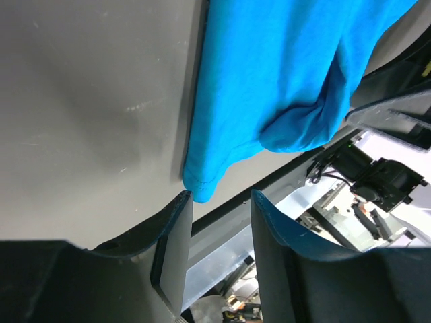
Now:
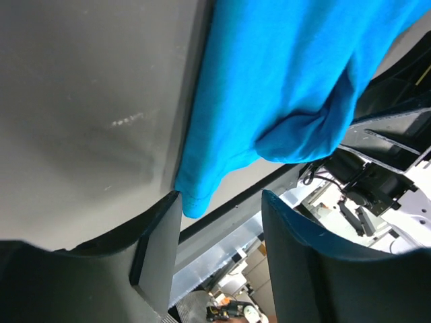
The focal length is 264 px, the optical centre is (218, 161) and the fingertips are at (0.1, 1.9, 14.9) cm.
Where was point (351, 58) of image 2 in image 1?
[340, 50]
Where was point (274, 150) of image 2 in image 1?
[277, 141]
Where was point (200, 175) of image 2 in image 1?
[205, 159]
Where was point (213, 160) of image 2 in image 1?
[216, 144]
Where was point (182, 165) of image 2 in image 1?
[188, 151]
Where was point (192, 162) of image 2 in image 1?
[197, 147]
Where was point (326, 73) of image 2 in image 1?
[316, 64]
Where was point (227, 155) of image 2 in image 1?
[230, 144]
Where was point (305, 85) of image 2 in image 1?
[299, 78]
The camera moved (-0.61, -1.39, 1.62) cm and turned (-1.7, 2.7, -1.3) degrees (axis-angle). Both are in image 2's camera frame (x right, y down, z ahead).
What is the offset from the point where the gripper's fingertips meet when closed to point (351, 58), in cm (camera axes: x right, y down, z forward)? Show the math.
Same point in image 1: (340, 50)
Lens distortion: small
Corrected for the turn = (340, 50) rotated by (1.7, -2.7, 1.3) degrees = (329, 46)
Disparity in x = 329 - 351 = -22 px
Pixels from centre = 329 - 218 = 111 px
Depth = (focal length * move right - pixels from centre * move ahead) / disparity = (264 * (-0.61) - 111 * 1.62) / (-22) = (-161.04 - 179.82) / (-22) = -340.86 / (-22) = 15.5 cm
Right of the camera ~ 7.9 cm
Down from the camera ~ -6.2 cm
Offset = (right, down, depth) - fingertips = (7.9, -6.2, 15.5) - (0.1, 1.9, 14.9) = (7.8, -8.1, 0.6) cm
If I closed now, would that point be between the fingertips? no
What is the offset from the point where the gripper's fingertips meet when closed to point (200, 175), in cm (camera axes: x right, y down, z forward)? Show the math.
Same point in image 1: (205, 159)
Lens distortion: small
Corrected for the turn = (205, 159) rotated by (1.7, -2.7, 1.3) degrees = (193, 151)
Disparity in y = 151 - 175 = -24 px
Pixels from centre = 151 - 161 = -10 px
Depth = (focal length * move down - pixels from centre * move ahead) / disparity = (264 * (-1.39) - (-10) * 1.62) / (-24) = (-366.96 - (-16.2)) / (-24) = -350.76 / (-24) = 14.6 cm
Right of the camera = (x - centre x) * depth / focal length = (200 - 218) * 14.6 / 264 = -1.0 cm
Down from the camera = (y - centre y) * depth / focal length = (175 - 161) * 14.6 / 264 = 0.8 cm
Offset = (right, down, depth) - fingertips = (-1.0, 0.8, 14.6) - (0.1, 1.9, 14.9) = (-1.1, -1.1, -0.3) cm
If I closed now, would that point be between the fingertips? maybe
